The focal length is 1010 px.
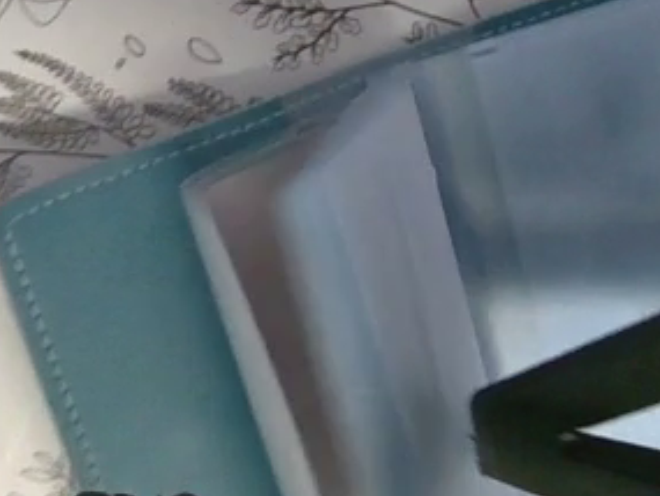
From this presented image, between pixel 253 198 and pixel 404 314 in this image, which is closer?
pixel 253 198

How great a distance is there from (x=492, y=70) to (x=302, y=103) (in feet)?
0.11

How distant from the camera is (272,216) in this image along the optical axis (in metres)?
0.17

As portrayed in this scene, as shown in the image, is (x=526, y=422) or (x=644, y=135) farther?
(x=644, y=135)

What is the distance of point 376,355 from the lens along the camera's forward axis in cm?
18.7

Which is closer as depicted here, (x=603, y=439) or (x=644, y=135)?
(x=603, y=439)

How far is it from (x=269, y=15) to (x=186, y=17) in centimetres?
1.6

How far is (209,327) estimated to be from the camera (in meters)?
0.18

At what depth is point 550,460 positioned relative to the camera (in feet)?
0.56

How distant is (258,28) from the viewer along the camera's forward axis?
0.613 feet

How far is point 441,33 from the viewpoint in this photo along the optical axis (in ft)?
0.66

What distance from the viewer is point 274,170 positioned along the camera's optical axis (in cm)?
17.4

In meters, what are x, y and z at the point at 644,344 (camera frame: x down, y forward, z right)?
(0.014, 0.158, 0.044)

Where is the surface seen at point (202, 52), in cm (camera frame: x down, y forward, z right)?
(-3.6, 18.4, -2.4)

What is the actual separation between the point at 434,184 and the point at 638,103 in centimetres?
3.9

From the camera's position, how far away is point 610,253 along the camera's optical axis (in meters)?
0.20

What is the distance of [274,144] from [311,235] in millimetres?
18

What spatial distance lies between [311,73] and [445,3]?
0.03 meters

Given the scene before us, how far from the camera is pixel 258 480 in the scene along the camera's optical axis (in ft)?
0.61

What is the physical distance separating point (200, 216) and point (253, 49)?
0.129 feet

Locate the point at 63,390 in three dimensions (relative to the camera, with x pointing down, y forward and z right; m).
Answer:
(0.025, 0.172, -0.047)
